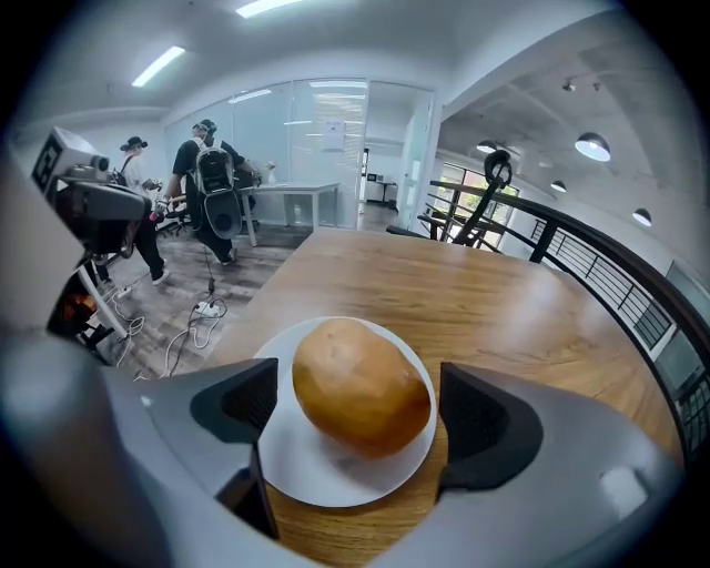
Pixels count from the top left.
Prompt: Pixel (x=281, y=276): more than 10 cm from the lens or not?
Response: Yes

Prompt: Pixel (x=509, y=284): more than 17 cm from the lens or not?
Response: Yes

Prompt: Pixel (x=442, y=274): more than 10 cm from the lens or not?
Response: Yes

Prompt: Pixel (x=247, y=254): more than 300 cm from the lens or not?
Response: No

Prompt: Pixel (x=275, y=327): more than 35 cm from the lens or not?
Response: No

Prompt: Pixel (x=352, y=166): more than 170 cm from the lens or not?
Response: Yes

